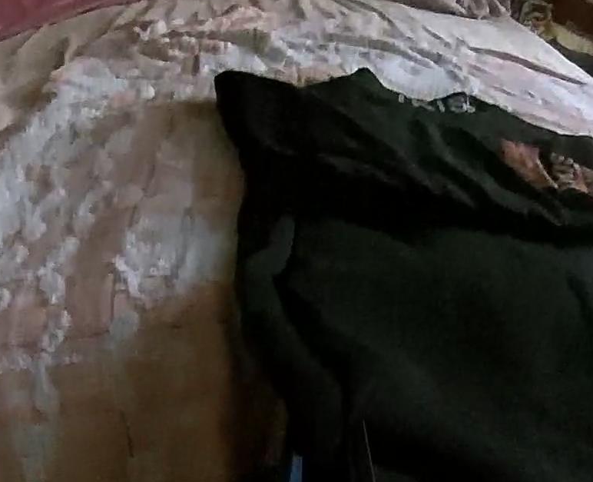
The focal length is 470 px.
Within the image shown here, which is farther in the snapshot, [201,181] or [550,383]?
[201,181]

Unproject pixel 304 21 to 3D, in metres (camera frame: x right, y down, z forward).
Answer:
(0.009, -0.346, 0.686)

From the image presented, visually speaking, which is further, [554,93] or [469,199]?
[554,93]

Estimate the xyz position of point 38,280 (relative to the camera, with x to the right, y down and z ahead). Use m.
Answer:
(-0.137, 0.016, 0.225)

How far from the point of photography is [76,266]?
233 mm

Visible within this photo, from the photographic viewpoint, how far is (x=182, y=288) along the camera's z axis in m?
0.228

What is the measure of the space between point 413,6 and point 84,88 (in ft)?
2.739

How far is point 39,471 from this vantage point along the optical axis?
15.4 cm

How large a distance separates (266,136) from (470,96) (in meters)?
0.276

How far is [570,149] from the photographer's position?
41.5 cm

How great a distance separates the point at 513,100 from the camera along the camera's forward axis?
0.558 m

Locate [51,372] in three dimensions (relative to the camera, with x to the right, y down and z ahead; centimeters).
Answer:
(-11.0, 5.4, 18.5)

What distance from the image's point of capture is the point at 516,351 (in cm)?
22.0

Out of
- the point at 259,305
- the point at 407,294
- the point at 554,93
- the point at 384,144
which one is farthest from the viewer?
the point at 554,93

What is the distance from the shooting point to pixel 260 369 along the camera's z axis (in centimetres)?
19.8

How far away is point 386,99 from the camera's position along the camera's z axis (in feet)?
1.399

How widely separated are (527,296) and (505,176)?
0.128 meters

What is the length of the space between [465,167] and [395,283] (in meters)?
0.141

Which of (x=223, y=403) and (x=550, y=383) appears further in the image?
(x=550, y=383)

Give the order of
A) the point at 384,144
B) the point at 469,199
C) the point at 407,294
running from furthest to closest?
the point at 384,144 > the point at 469,199 > the point at 407,294

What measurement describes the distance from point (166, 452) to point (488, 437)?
0.138 metres

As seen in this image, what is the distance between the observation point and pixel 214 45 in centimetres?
51.9

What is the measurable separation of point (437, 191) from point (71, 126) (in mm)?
284
